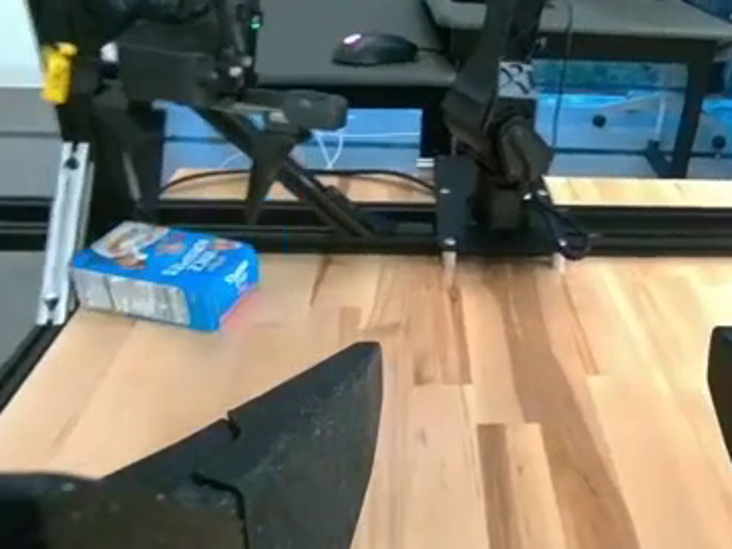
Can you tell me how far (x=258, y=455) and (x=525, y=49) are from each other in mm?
542

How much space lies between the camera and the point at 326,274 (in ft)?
2.015

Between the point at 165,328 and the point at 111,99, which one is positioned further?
the point at 165,328

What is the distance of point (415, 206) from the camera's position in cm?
69.1

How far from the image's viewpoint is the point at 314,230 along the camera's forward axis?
2.130 feet

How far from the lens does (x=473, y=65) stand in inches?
21.72

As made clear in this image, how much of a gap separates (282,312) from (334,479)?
490 millimetres

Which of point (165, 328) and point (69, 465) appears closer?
point (69, 465)

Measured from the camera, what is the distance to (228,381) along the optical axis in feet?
1.649

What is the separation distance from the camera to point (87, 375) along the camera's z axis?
515mm

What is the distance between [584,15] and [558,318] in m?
0.644

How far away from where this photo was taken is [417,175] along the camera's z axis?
0.767 m

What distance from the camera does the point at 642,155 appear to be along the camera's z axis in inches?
114.13

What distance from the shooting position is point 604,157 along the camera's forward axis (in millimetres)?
2881

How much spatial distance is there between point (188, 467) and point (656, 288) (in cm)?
58.5

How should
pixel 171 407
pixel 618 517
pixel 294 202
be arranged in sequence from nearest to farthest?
pixel 618 517
pixel 171 407
pixel 294 202

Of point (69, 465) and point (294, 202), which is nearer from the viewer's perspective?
point (69, 465)

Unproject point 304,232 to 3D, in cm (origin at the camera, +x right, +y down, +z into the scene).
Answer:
(-5.5, -4.1, 64.8)

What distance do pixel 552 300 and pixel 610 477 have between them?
195mm

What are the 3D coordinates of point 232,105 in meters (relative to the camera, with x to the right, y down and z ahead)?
(-0.085, -0.112, 0.447)

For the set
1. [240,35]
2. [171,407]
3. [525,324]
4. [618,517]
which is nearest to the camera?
[618,517]

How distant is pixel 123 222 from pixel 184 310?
0.143m

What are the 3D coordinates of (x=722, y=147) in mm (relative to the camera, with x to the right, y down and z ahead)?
(1770, -631, 2960)
